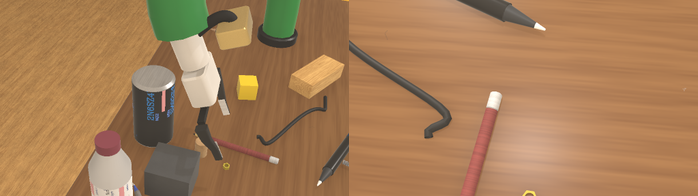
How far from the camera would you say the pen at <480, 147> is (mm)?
225
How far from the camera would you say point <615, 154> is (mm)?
230
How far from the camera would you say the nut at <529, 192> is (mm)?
217
